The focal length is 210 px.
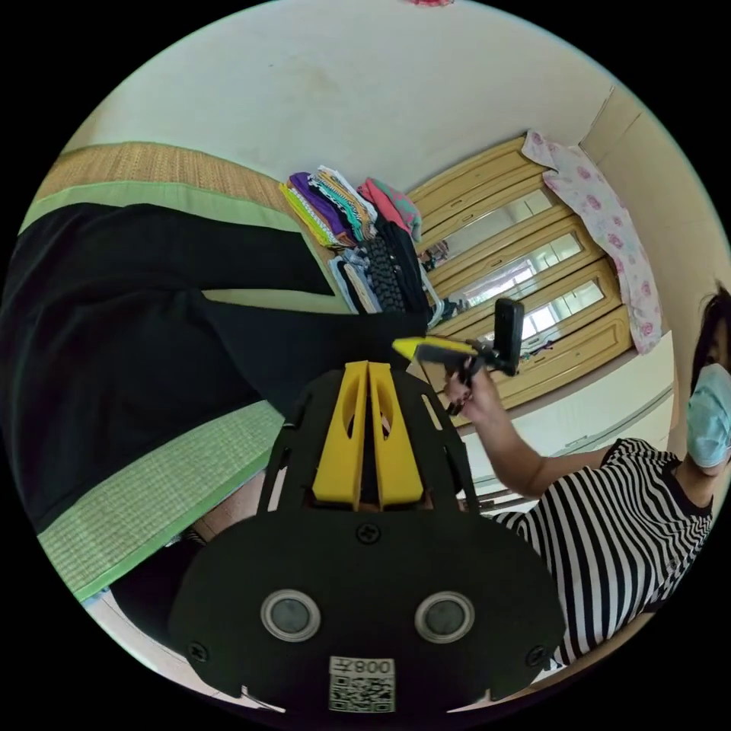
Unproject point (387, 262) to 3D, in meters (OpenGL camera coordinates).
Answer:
(0.061, 0.381, -0.674)

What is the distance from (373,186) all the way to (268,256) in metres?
0.849

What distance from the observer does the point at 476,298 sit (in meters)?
1.412

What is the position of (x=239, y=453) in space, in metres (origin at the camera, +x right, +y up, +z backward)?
(-0.195, -0.119, -0.271)

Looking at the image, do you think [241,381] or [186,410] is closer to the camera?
[186,410]

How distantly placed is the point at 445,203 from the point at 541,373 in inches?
56.61

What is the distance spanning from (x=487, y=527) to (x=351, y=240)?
1.014m

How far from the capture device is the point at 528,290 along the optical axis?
1203mm

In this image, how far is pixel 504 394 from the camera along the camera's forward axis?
4.999ft

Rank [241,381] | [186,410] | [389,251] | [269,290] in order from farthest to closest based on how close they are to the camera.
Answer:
1. [389,251]
2. [269,290]
3. [241,381]
4. [186,410]

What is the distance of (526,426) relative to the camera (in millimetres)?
1428

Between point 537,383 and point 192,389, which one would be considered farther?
point 537,383

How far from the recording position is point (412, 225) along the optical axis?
968 mm

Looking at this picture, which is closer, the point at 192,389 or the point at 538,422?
the point at 192,389

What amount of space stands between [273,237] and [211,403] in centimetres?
53.8

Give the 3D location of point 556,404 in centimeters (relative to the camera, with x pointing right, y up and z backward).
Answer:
(144.7, -24.1, -127.3)

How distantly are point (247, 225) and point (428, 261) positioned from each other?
1270mm

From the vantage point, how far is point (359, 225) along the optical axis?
0.748 metres

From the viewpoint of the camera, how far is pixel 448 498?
0.060 metres

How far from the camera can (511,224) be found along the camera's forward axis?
1.114 meters

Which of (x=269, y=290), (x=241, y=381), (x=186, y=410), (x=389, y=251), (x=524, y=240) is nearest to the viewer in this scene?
(x=186, y=410)

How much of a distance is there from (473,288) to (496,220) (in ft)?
1.853

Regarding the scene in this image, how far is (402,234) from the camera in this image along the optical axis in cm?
67.5
